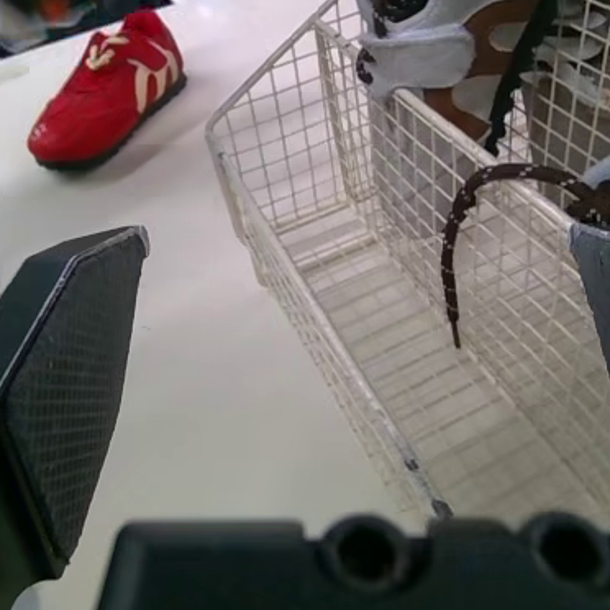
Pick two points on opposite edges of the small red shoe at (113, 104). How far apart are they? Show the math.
Actual span ≈ 6.9 cm
Edges: (77, 67), (137, 128)
Span in pixels = √((137 - 77)² + (128 - 67)²) = 86 px
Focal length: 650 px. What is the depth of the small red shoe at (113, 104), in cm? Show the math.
Depth = focal length · actual span / span in pixels = 650 · 6.9 / 86 = 52.2 cm
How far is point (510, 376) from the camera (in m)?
0.31
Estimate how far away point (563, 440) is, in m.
0.29
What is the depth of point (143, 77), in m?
0.51
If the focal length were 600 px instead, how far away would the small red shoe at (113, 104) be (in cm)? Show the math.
Depth = focal length · actual span / span in pixels = 600 · 6.9 / 86 = 48.1 cm
